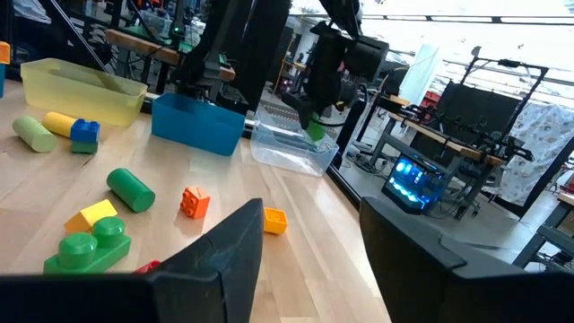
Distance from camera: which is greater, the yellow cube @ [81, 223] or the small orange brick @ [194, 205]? the small orange brick
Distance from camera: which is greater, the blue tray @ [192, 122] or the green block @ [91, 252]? the blue tray
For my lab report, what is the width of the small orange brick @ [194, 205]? 0.034 meters
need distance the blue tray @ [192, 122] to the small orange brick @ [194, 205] 0.250 meters
